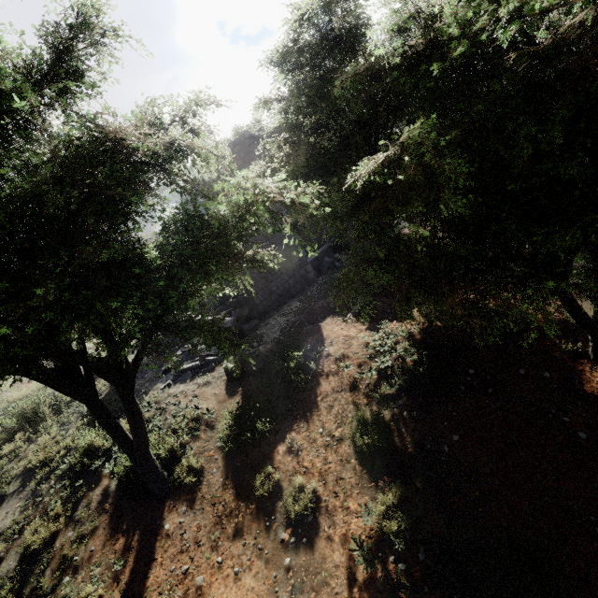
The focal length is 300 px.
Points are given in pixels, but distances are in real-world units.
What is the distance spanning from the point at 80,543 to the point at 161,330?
18.2ft

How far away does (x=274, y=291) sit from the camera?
13.4 m

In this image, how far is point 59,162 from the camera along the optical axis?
3307 millimetres

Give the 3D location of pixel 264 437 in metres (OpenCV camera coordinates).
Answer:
(-0.83, 3.38, 7.29)

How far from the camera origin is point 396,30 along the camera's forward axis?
338cm

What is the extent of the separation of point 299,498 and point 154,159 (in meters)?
6.39

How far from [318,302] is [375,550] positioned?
26.0ft

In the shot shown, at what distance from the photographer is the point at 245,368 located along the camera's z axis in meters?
9.96

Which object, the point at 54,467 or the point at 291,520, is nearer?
the point at 291,520

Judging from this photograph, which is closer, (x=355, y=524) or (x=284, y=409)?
(x=355, y=524)

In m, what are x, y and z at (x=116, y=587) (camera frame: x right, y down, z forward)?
(-3.39, 5.35, 5.55)

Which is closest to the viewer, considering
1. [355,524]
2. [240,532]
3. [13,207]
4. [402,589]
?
[13,207]

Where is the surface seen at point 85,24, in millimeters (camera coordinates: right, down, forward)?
(-3344, -4296, 4684)

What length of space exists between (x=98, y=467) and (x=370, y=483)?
6916 millimetres

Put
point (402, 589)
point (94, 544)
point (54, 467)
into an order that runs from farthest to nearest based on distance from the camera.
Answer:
point (54, 467) > point (94, 544) > point (402, 589)

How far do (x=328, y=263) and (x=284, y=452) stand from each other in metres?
12.6

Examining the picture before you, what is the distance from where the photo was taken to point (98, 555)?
19.9ft

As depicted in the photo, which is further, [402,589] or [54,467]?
[54,467]

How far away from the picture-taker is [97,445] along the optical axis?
813 centimetres

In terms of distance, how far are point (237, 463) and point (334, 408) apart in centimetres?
256

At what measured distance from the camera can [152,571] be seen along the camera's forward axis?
5609 millimetres

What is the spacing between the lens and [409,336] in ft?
26.8

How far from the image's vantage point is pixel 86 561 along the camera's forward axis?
605 centimetres
